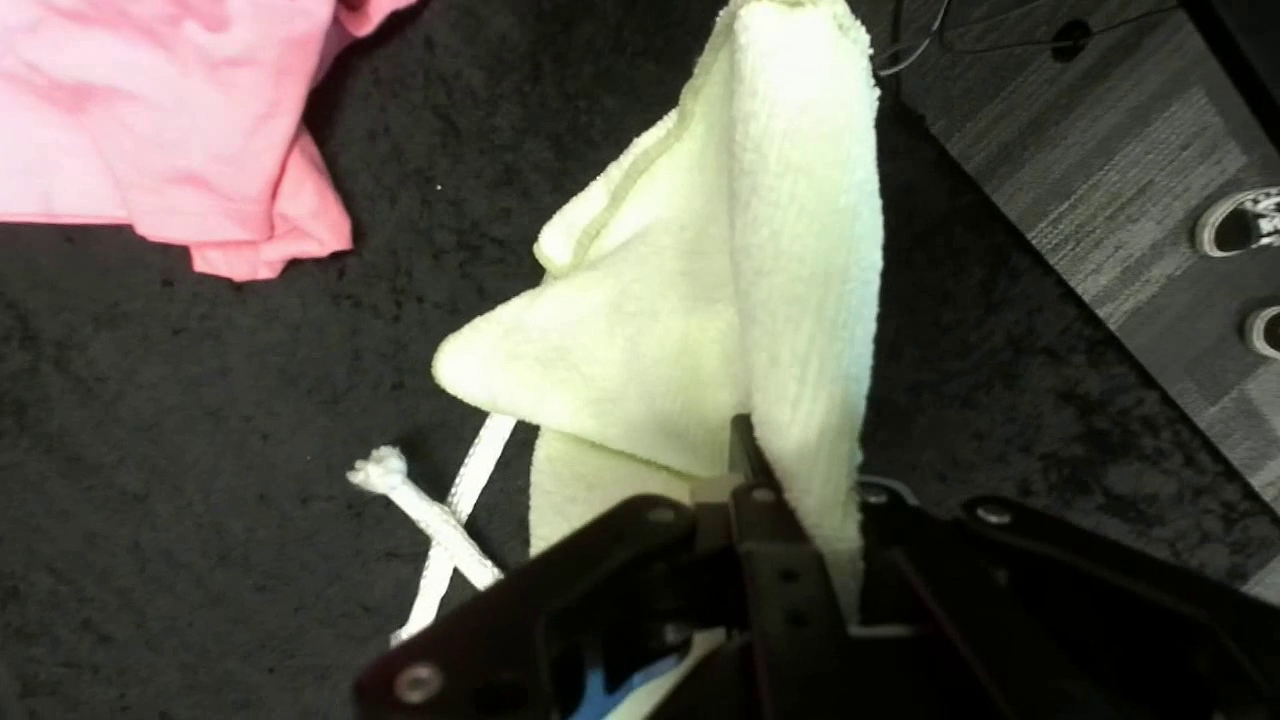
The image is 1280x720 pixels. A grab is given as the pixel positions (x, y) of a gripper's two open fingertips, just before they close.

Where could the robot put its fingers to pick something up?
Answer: [[407, 523], [465, 484]]

